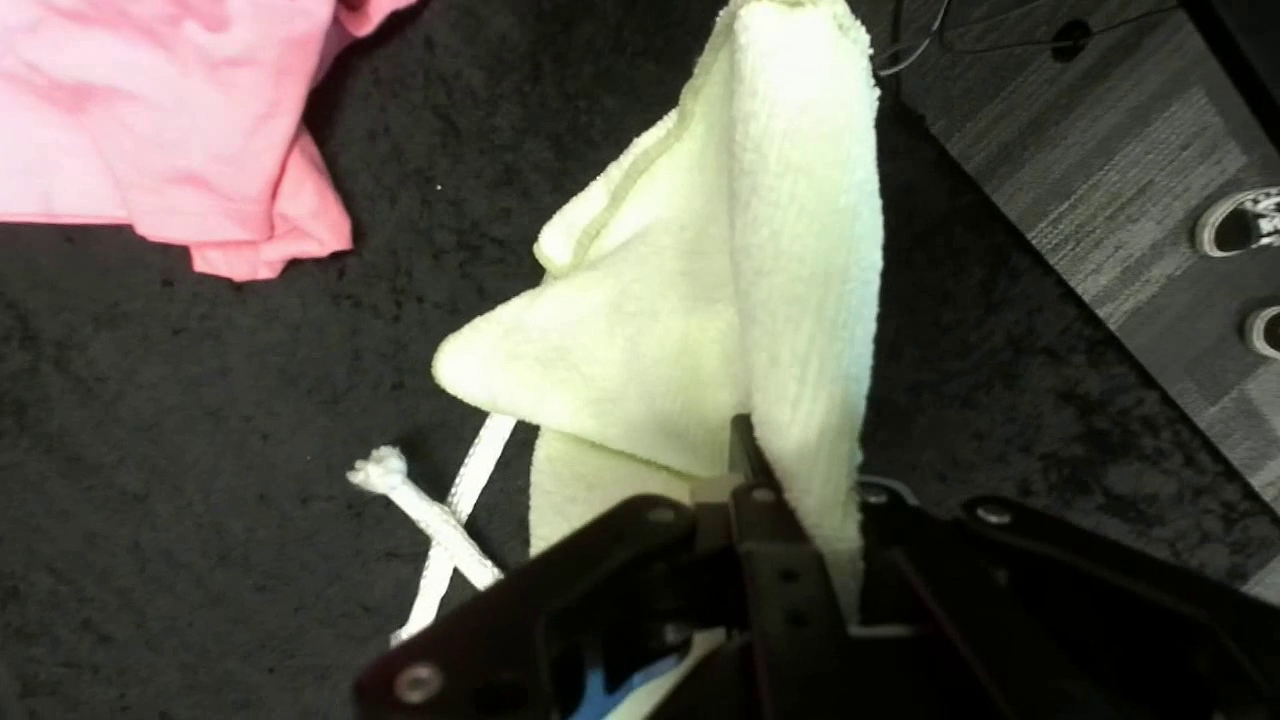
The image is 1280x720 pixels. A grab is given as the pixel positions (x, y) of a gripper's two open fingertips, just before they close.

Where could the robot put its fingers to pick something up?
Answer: [[407, 523], [465, 484]]

